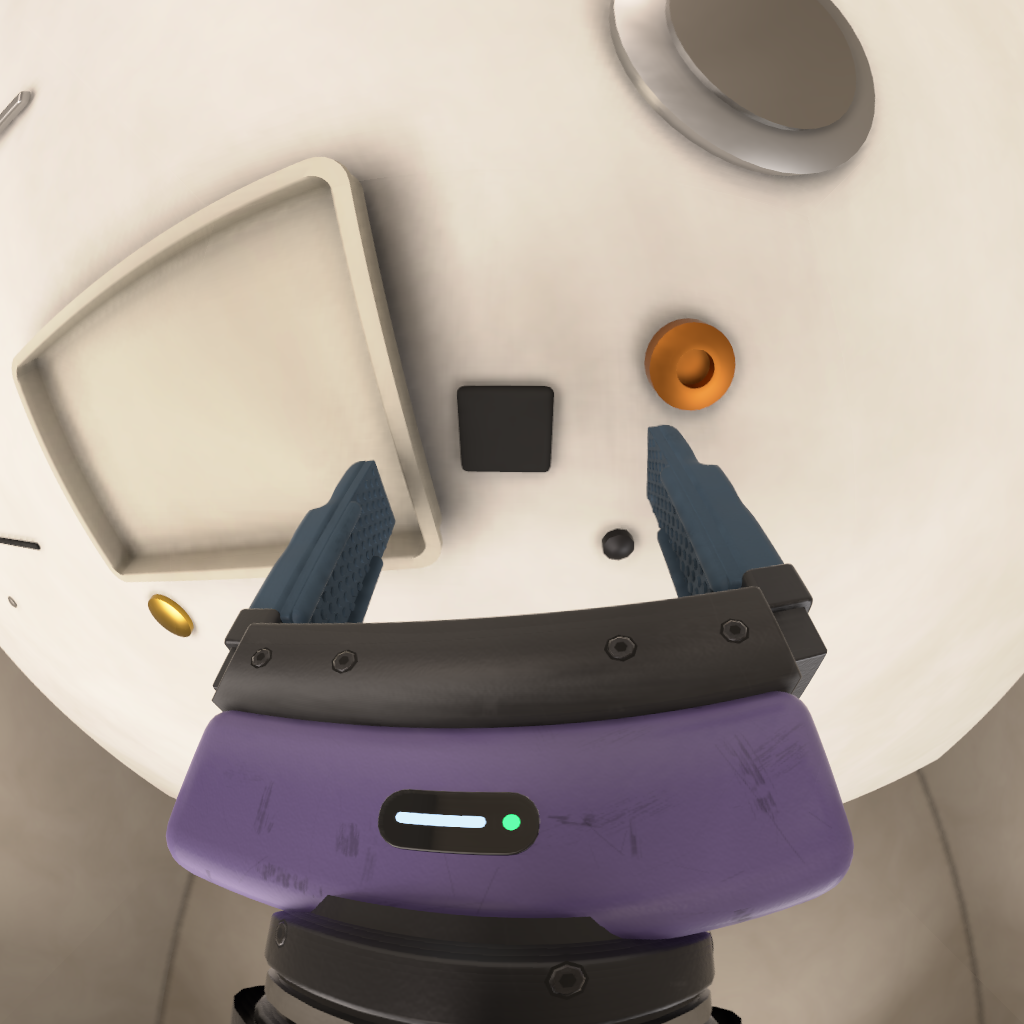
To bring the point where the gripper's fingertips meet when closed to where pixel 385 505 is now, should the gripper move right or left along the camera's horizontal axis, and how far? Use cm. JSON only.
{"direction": "left", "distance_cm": 4.7}

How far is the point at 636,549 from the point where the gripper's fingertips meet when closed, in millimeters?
91

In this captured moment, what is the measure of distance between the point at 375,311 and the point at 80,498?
0.242 m

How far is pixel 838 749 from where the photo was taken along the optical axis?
408 mm

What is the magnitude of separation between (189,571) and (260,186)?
20.0 cm

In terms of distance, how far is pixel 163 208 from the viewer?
0.114m

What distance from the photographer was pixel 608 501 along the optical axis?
0.196 metres

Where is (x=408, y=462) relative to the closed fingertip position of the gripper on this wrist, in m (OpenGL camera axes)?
(-0.039, 0.006, -0.005)

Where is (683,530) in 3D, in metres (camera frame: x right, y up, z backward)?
(0.046, -0.005, -0.110)

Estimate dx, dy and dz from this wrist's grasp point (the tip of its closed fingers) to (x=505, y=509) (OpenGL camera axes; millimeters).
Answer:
(-3, -11, -47)

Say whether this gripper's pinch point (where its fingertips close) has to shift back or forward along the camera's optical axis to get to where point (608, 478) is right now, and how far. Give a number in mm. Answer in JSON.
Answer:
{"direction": "forward", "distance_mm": 36}

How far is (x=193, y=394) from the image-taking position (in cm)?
16.3

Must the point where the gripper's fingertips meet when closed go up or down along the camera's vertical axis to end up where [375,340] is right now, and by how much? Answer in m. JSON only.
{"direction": "up", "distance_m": 0.044}

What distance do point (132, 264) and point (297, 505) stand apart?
0.456ft

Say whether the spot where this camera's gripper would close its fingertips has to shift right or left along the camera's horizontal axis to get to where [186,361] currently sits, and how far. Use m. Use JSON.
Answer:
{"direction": "left", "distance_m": 0.149}

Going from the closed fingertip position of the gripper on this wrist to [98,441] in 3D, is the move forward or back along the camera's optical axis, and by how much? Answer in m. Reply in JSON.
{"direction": "forward", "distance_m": 0.022}

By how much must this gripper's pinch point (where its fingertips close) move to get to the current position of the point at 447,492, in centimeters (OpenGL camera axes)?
(-2.9, -0.4, -4.3)

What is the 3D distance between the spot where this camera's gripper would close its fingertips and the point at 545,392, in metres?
0.036

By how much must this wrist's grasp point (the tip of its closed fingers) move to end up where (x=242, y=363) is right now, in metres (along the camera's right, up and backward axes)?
(-0.116, 0.051, -0.003)

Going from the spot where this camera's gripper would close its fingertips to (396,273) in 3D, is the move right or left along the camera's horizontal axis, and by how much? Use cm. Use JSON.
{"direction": "left", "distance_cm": 4.3}
